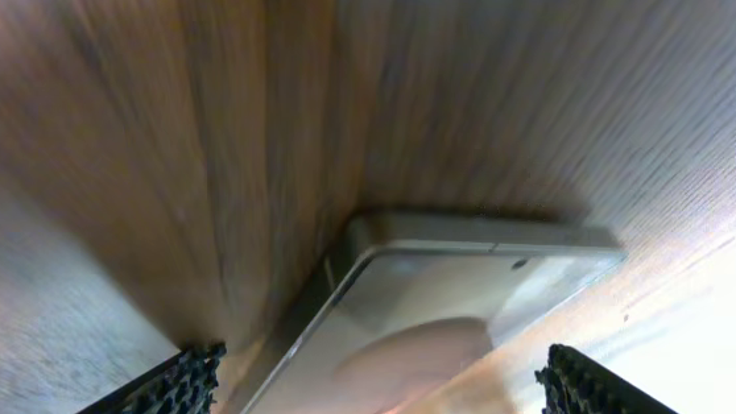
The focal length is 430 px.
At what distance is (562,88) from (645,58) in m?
0.01

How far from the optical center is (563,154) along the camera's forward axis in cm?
7.6

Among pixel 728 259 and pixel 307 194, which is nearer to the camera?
pixel 307 194

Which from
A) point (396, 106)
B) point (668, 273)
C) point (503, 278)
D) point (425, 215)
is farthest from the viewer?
point (668, 273)

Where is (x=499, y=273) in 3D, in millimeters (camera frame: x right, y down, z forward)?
(28, 14, 90)

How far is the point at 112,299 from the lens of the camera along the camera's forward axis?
0.07 m

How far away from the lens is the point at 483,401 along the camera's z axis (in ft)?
1.18

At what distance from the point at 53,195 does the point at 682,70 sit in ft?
0.29

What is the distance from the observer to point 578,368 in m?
0.08

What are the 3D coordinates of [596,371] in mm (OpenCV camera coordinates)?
(42, 30, 77)

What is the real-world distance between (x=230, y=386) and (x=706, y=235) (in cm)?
17.5

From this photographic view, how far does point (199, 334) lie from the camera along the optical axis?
86 mm

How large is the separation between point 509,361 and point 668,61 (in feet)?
0.70

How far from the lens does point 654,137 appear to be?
0.08 m

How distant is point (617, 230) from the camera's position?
117mm

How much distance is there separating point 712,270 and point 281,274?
24.7 centimetres

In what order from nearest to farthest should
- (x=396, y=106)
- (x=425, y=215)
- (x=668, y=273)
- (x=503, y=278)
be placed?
(x=396, y=106)
(x=425, y=215)
(x=503, y=278)
(x=668, y=273)

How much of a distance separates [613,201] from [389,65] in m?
0.08

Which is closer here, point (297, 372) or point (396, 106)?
point (396, 106)

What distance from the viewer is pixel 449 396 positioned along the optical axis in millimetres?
269

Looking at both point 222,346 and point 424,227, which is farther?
point 222,346

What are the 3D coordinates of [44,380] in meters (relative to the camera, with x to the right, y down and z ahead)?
(-0.063, 0.034, 0.083)

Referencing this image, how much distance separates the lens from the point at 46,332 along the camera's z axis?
0.228 feet
